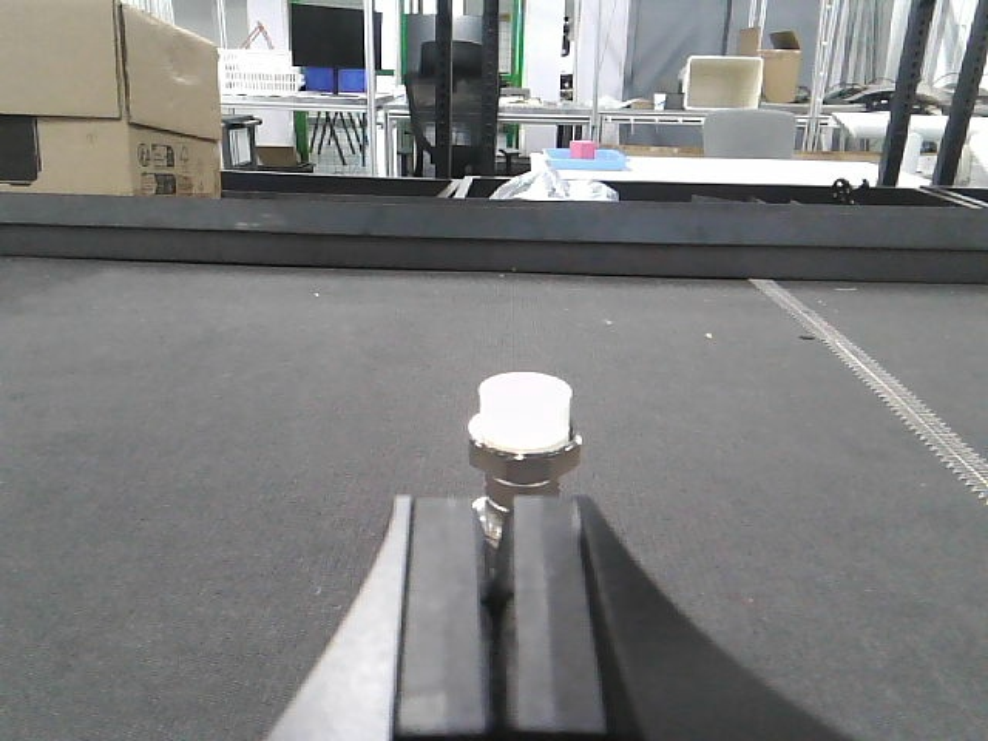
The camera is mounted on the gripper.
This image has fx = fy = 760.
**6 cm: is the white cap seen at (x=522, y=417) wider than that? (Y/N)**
N.

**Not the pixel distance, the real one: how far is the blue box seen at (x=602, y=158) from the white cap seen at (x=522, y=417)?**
About 79.2 in.

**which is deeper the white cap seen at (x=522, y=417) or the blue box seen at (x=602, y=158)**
The blue box.

